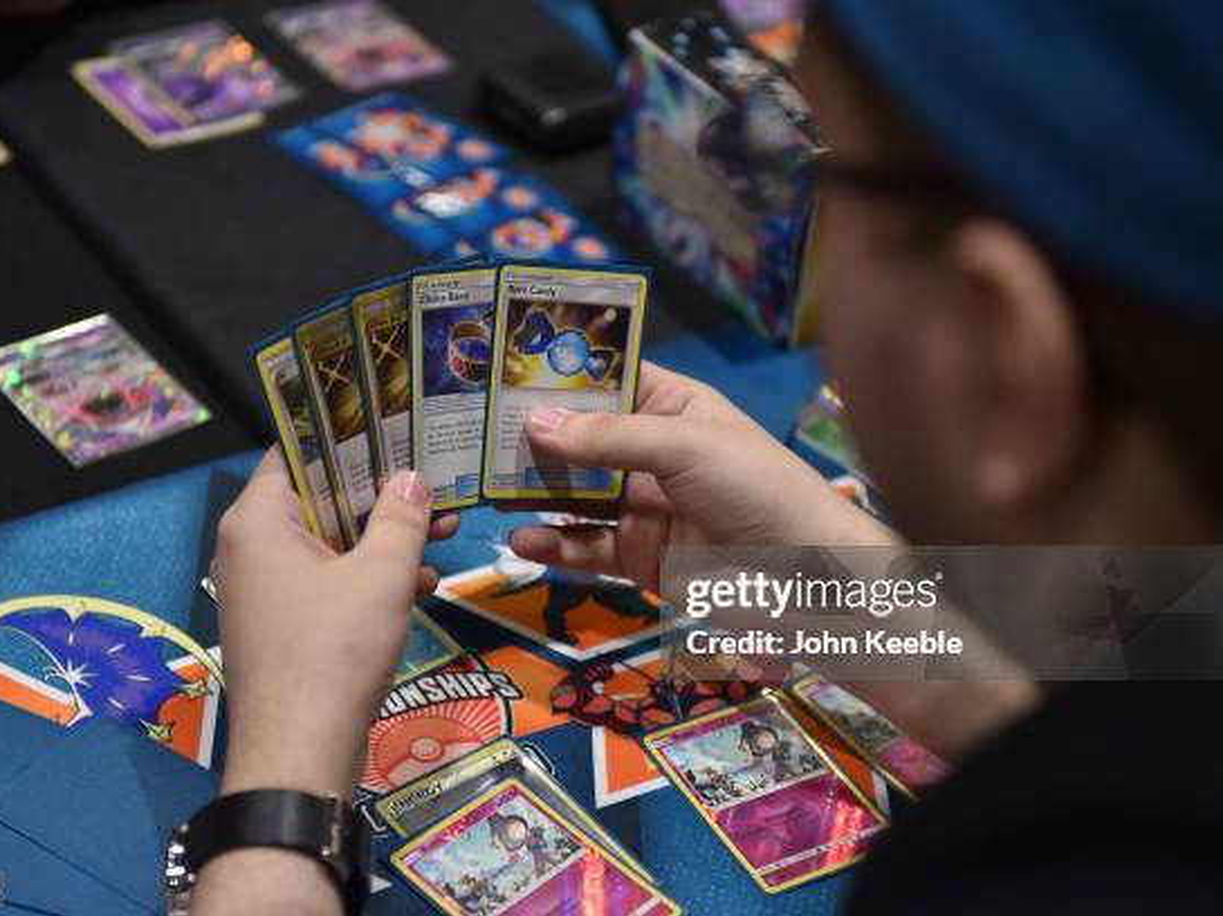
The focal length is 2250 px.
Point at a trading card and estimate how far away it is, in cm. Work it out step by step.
Position in the image: (479, 782)
Edge pixels: (380, 800), (645, 869)
Size in the image = √((645 - 380)² + (869 - 800)²) = 274 px
True size ≈ 11.7 cm
Depth = focal length × true size / size in the image = 2250 × 11.7 / 274 = 96.1 cm
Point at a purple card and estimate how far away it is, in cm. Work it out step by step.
Position in the image: (768, 793)
Edge pixels: (676, 726), (853, 860)
Size in the image = √((853 - 676)² + (860 - 726)²) = 222 px
True size ≈ 9.6 cm
Depth = focal length × true size / size in the image = 2250 × 9.6 / 222 = 97.3 cm
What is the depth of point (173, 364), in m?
1.23
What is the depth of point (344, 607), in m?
0.91
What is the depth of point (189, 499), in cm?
111.3
